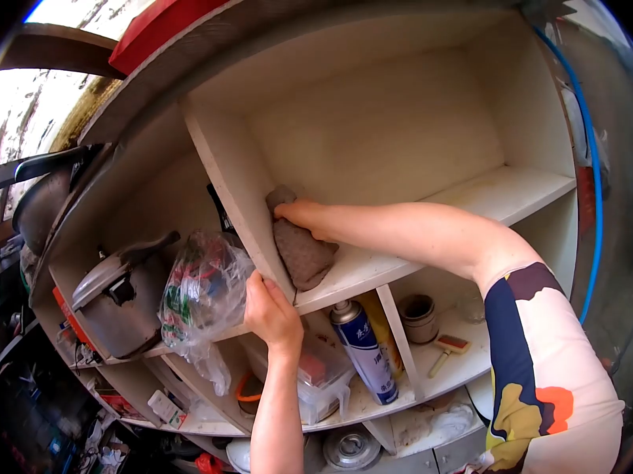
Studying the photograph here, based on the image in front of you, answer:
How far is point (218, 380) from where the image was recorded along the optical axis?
0.366 meters

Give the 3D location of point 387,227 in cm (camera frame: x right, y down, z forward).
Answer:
(8.3, -1.2, 27.9)

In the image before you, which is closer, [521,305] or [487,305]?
[521,305]

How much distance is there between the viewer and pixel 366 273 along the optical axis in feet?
1.150

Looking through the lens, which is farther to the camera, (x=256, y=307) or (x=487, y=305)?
(x=256, y=307)

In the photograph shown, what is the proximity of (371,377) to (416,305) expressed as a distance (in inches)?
11.17

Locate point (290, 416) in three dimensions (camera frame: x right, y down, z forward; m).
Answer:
(-0.039, 0.259, 0.281)

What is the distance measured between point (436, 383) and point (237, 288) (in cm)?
49.5

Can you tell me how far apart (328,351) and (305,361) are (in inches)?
2.54

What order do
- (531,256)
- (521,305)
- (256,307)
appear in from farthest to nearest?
(256,307) → (531,256) → (521,305)

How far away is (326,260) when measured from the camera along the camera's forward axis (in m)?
0.413

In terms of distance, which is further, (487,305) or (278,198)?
(278,198)

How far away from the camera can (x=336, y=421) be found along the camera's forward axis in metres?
0.464

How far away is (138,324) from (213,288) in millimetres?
236

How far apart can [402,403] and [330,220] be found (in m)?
0.461

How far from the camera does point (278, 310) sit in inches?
12.35

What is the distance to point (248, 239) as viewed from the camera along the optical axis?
0.322 metres

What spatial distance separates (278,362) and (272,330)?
0.052 metres

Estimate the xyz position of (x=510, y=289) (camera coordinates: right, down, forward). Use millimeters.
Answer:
(164, 43, 154)

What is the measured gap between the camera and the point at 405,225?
10.40 inches

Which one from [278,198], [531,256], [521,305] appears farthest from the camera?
[278,198]

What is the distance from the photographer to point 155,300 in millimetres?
464

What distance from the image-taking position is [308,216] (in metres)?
0.368
